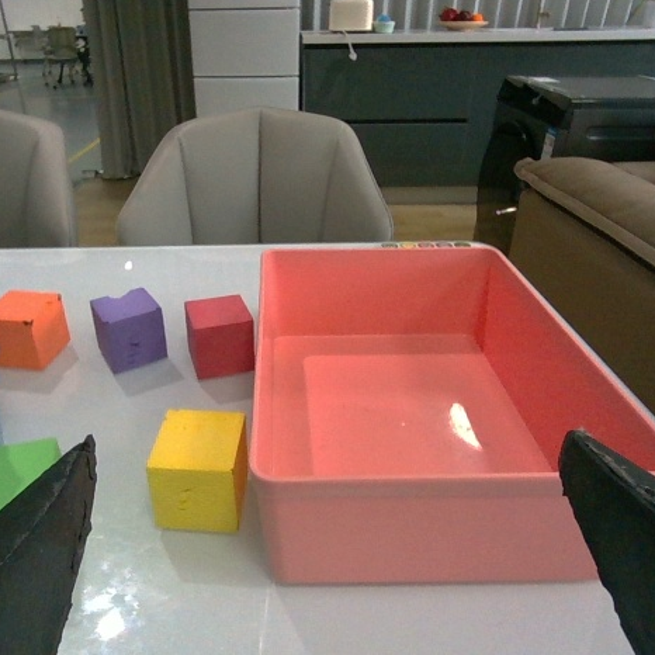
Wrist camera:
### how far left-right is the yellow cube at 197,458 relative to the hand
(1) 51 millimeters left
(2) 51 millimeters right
(1) 51 millimeters left

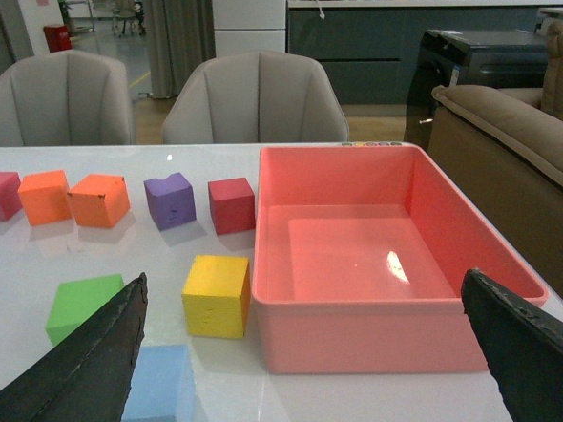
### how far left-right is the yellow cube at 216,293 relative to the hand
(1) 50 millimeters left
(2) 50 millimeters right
(1) 50 millimeters left

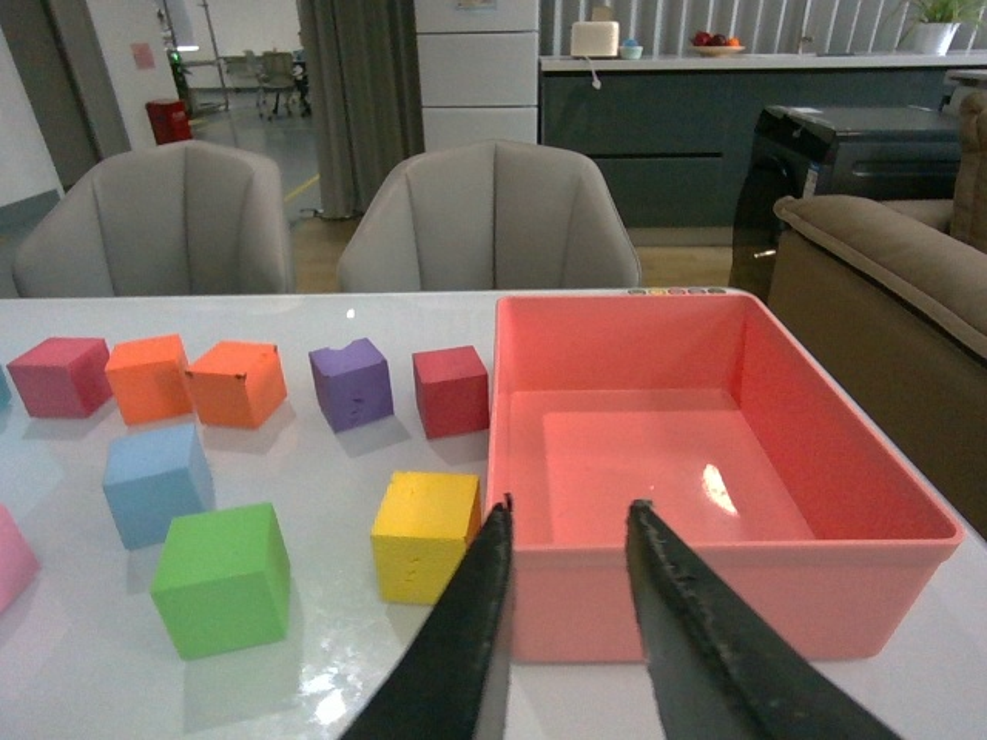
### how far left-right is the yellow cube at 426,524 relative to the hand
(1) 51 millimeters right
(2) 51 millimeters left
(2) 51 millimeters left

